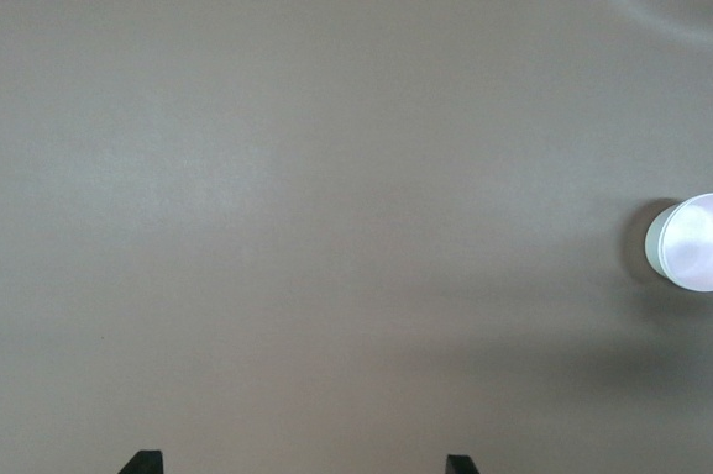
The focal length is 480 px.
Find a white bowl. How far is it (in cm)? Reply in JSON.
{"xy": [686, 237], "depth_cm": 59.9}
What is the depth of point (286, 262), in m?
0.621
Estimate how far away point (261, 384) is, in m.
0.645
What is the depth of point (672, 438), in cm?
66.0
